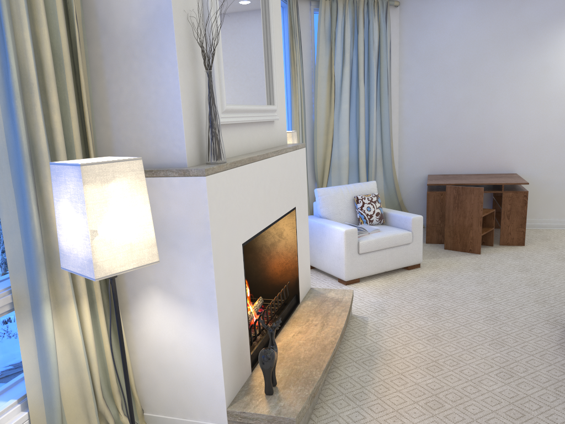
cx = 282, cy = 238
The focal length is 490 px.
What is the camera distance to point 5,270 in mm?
1607

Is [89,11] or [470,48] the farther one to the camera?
[470,48]

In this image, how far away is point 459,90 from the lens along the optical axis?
16.9ft

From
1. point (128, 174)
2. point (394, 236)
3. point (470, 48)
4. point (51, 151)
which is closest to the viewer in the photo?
point (128, 174)

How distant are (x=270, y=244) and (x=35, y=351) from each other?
162 centimetres

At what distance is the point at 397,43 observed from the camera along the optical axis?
17.1ft

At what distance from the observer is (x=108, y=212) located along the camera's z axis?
1346 millimetres

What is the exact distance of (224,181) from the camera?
1891 millimetres

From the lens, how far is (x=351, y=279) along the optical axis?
3814 mm

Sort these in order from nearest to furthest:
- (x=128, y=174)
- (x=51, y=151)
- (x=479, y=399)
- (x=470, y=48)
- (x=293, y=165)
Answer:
(x=128, y=174)
(x=51, y=151)
(x=479, y=399)
(x=293, y=165)
(x=470, y=48)

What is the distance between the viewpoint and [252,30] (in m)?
2.40

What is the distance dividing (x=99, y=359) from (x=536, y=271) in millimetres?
3428

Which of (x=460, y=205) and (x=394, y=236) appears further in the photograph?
(x=460, y=205)

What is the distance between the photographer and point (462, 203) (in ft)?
14.6

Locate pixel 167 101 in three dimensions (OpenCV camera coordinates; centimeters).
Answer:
(-42, -50, 178)

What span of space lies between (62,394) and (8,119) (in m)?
0.92

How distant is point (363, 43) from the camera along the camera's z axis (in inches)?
192

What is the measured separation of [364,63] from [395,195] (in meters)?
1.44

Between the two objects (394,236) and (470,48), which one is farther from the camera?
(470,48)

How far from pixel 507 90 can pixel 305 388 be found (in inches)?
168

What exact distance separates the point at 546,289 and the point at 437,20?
306cm

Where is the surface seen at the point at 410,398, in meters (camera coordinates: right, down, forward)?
(0.60, 0.74, 2.27)

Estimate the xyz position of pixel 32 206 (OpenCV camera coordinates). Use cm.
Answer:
(-77, -10, 150)
